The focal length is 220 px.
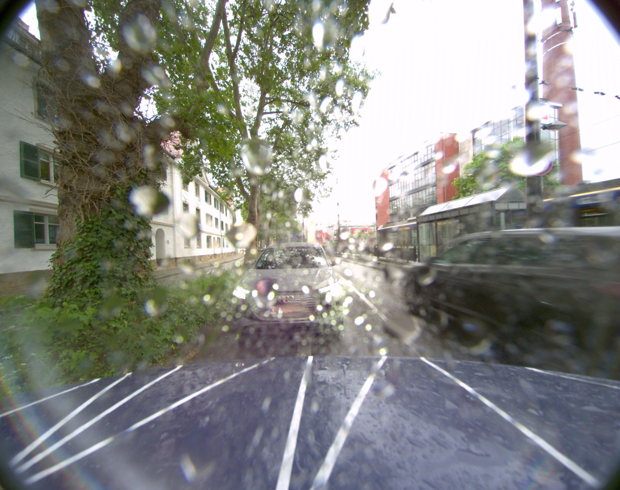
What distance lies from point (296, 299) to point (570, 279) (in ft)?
9.47

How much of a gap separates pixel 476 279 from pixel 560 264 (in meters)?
0.95

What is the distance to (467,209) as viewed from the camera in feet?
28.1

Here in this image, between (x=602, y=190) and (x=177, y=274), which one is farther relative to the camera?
(x=177, y=274)

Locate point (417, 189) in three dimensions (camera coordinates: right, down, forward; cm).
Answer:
(1873, -1023, 3847)

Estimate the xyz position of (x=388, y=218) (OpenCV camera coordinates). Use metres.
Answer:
(16.56, -6.16, 46.73)

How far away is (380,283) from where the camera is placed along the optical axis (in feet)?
29.3

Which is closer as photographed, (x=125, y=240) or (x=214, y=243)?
(x=125, y=240)

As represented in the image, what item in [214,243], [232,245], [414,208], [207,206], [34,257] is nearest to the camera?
[34,257]

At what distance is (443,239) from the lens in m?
11.3

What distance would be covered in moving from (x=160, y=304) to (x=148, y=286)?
1.13 feet

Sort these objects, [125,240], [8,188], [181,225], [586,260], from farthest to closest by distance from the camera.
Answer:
[181,225] > [8,188] > [125,240] > [586,260]

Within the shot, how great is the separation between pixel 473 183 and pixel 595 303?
1202 inches

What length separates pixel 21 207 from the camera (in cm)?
904

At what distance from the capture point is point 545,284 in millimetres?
2153

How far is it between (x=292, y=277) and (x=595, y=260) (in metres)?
3.39

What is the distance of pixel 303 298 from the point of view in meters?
3.15

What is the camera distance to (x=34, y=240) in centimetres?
938

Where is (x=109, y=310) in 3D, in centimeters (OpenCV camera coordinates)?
(-264, 83, 285)

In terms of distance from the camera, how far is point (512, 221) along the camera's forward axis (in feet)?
25.2

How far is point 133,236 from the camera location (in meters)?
3.31

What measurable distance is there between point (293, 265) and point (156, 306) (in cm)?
353

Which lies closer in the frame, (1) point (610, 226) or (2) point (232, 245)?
(1) point (610, 226)
